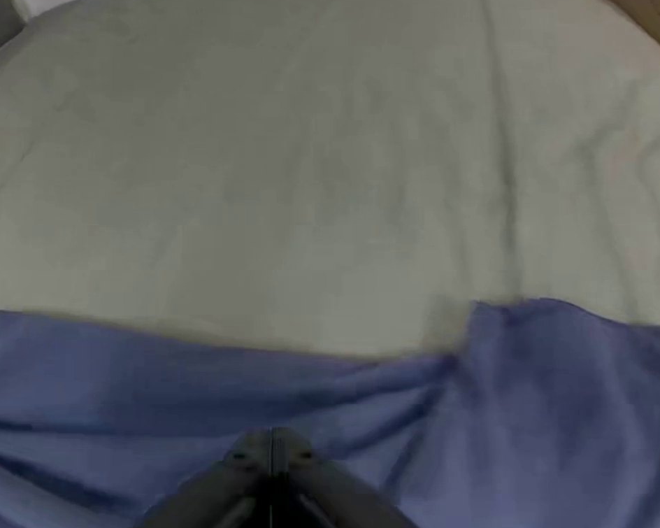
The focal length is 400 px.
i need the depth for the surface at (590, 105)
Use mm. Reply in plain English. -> Along the camera's viewing axis, the surface at (590, 105) is 334 mm out.
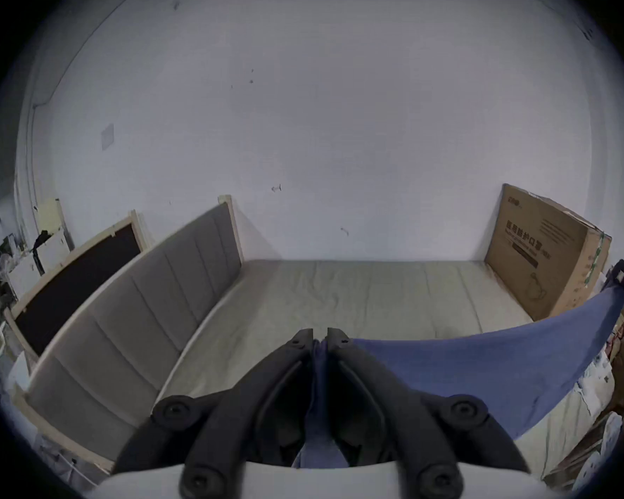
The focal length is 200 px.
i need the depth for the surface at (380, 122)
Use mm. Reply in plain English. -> Along the camera's viewing axis, the surface at (380, 122) is 717 mm out.
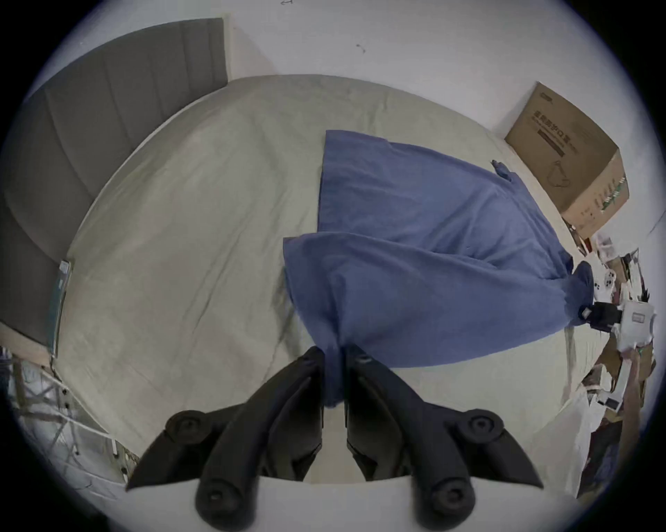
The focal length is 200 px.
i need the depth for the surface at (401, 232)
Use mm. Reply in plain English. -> Along the camera's viewing axis, the surface at (401, 232) is 209 mm out.
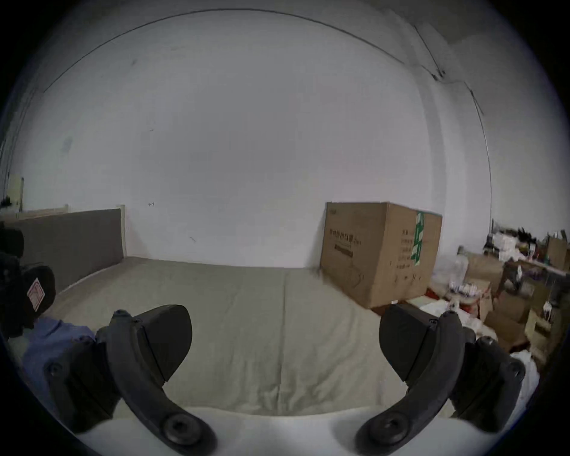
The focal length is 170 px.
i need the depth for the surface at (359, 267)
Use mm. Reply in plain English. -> Along the camera's viewing axis, the surface at (359, 267) is 789 mm out.
